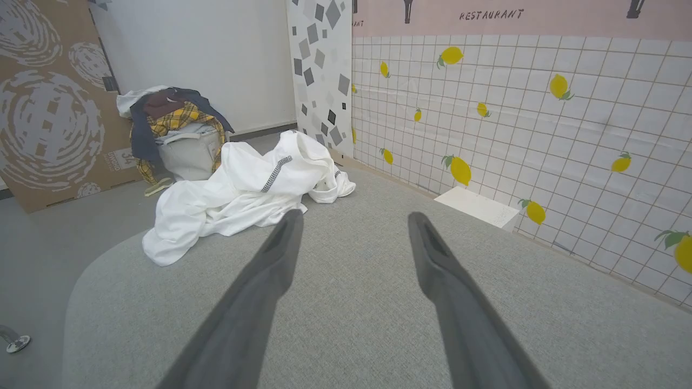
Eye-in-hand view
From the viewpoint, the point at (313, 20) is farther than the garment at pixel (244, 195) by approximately 86.6 centimetres.
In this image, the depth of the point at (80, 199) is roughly 128.5 centimetres.
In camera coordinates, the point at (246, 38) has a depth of 163.7 centimetres.
